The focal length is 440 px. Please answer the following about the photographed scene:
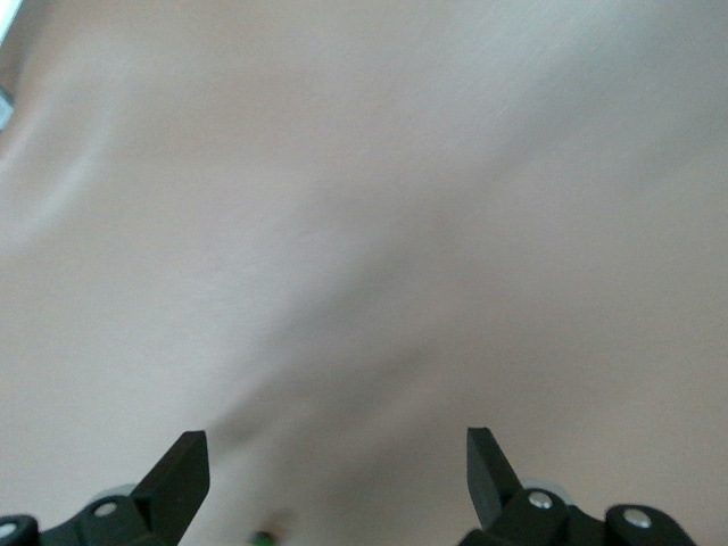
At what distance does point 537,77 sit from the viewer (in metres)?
0.24

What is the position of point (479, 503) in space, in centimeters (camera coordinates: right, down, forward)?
(3.4, 6.9, 13.2)

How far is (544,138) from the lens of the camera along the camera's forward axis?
25.1 cm

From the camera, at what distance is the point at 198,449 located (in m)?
0.14

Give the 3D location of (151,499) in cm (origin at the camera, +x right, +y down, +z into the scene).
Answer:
(-5.6, 5.8, 11.3)

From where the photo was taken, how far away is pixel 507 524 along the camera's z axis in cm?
9.5

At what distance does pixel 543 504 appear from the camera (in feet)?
0.33

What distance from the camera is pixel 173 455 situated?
12.9cm

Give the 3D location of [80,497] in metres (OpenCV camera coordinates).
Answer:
(-0.159, 0.124, 0.242)

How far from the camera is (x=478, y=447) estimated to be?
0.13 meters

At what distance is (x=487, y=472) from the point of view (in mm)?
120

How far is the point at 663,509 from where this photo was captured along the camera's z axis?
0.887ft
